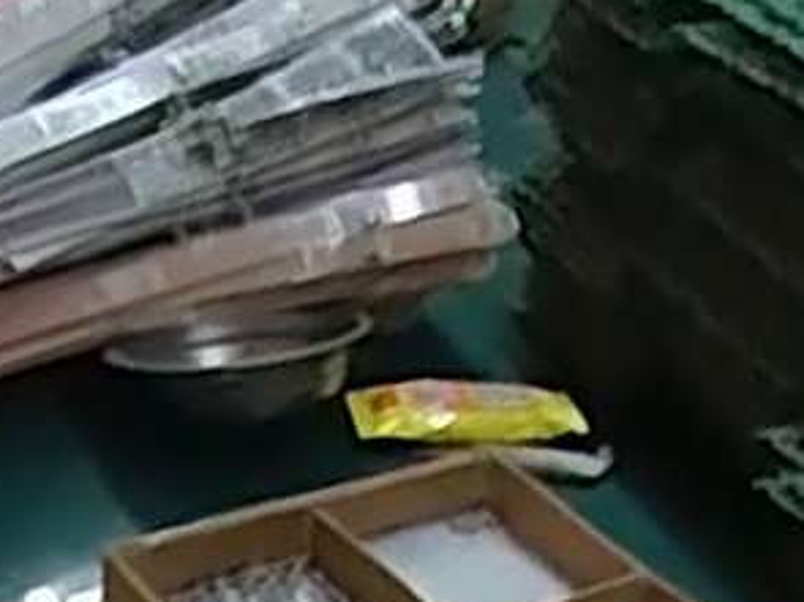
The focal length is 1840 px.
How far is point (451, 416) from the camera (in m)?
0.91
